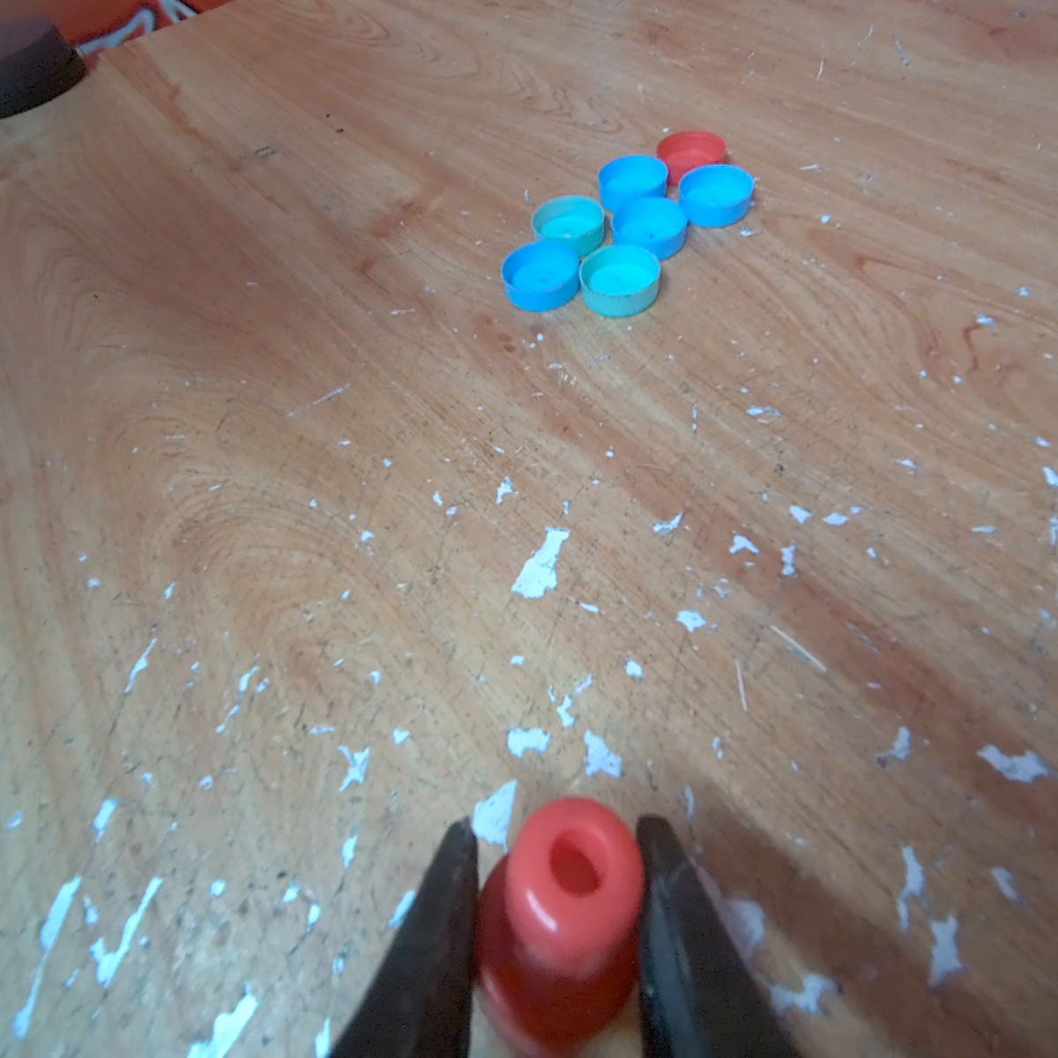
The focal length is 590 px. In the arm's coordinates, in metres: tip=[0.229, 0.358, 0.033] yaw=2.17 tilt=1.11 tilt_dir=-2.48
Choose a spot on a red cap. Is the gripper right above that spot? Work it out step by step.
Red cap: pixel (563, 890)
Where the gripper would land: (564, 854)
Offset right in the image ~ 0.003 m
Offset up in the image ~ -0.007 m
Image right, in the arm's axes = (cos(yaw), sin(yaw)) = (cos(2.17), sin(2.17)) = (-0.564, 0.826)
Image up, in the arm's axes = (-sin(yaw), cos(yaw)) = (-0.826, -0.564)
Move = offset right * image right + offset up * image up = 0.003 * (-0.564, 0.826) + (-0.007) * (-0.826, -0.564) = (0.004, 0.006) m
Goal = tip + move = (0.229, 0.358) + (0.004, 0.006) = (0.233, 0.364) m
Length of the move = sqrt(0.004**2 + 0.006**2) = 0.007 m
Lined up (within 0.02 m)? 0.007 < 0.02, so yes
